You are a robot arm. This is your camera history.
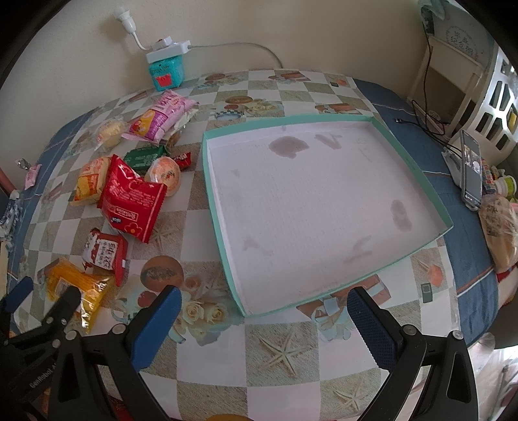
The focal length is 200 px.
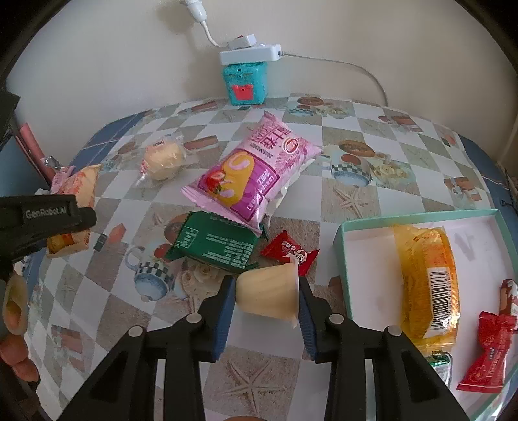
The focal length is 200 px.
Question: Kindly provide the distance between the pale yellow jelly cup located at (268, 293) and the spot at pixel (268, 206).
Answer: Somewhere around 0.067m.

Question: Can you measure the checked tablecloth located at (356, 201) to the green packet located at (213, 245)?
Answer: Roughly 0.149m.

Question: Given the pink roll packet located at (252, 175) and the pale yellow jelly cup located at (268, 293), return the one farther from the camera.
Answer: It would be the pink roll packet.

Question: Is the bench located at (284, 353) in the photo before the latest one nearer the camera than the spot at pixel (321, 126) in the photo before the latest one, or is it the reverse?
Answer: The closer one is the bench located at (284, 353) in the photo before the latest one.

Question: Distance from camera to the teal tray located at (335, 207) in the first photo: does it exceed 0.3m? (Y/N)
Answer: N

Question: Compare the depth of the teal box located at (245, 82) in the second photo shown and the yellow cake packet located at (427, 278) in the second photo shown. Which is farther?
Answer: The teal box is further away.

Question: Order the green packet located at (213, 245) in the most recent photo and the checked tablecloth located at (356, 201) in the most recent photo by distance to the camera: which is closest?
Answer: The green packet sits closer.

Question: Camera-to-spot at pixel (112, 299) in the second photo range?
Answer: Around 0.156m.

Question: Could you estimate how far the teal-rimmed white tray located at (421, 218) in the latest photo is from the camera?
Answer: 0.143m from the camera.

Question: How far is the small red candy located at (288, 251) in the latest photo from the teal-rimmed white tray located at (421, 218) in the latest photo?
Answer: Looks like 0.132m.

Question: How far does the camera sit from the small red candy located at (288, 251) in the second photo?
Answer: It's about 0.156m away.

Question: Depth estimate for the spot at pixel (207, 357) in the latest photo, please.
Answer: Roughly 0.063m from the viewpoint.

